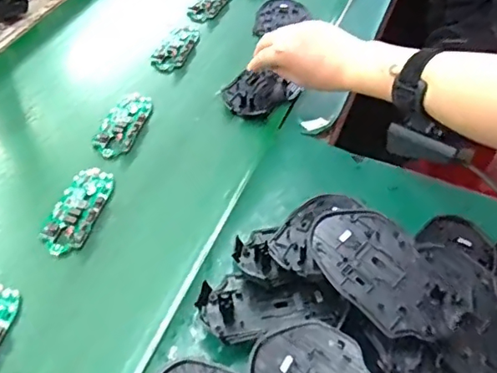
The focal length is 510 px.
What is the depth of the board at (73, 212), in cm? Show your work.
Endpoints: (100, 168), (52, 255)
True span ≈ 9.6 cm
Apparent span = √((100 − 52)² + (255 − 168)²) = 99 px
Distance from the camera = focal length × true span ÷ apparent span = 510 × 9.6 ÷ 99 = 49.5 cm
